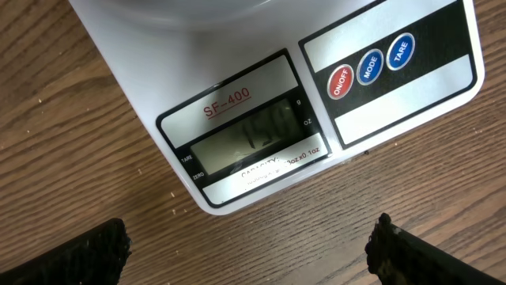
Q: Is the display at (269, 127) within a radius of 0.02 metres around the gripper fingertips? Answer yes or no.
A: no
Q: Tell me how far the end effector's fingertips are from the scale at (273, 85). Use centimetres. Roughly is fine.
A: 6
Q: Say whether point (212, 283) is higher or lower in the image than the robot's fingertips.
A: lower
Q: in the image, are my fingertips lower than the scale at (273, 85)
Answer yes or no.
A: yes
